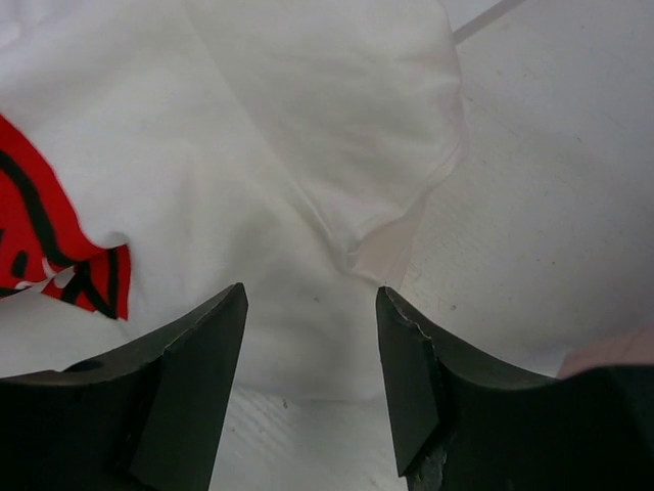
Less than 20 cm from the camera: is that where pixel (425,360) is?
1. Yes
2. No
1
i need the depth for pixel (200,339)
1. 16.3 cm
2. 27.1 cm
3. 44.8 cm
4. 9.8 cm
4
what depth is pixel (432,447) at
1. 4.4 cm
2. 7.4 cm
2
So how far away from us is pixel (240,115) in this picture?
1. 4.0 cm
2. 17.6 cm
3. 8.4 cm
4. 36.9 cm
2
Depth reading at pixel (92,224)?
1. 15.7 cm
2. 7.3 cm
1
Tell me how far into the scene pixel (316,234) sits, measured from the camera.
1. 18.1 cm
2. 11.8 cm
1
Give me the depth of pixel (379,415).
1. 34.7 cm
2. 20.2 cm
2
